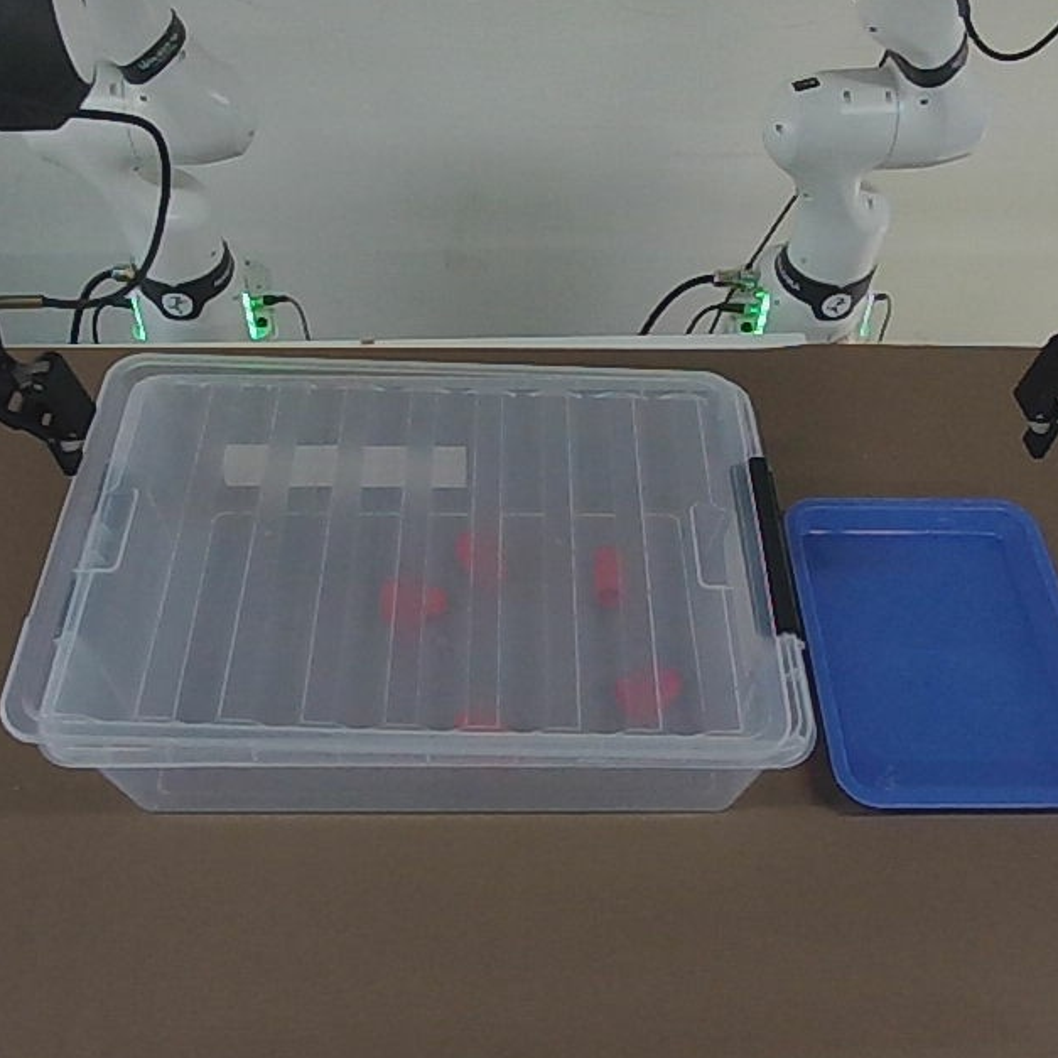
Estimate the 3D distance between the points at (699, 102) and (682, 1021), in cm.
140.5
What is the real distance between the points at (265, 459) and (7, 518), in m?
0.359
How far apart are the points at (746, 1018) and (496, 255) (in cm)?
144.4
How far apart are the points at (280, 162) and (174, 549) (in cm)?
110.7
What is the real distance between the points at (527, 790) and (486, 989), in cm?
17.0
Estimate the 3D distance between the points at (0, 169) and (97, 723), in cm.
135.2
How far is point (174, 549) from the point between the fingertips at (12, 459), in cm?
14.8
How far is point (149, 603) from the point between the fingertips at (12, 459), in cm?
15.1
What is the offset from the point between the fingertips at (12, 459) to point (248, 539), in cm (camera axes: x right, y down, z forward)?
14.3, 5.6, 11.0
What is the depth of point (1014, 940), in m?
0.853
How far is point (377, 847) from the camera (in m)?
0.891
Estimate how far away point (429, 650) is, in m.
0.802
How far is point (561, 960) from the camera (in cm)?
84.1
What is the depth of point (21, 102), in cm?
55.8
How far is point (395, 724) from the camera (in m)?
0.766
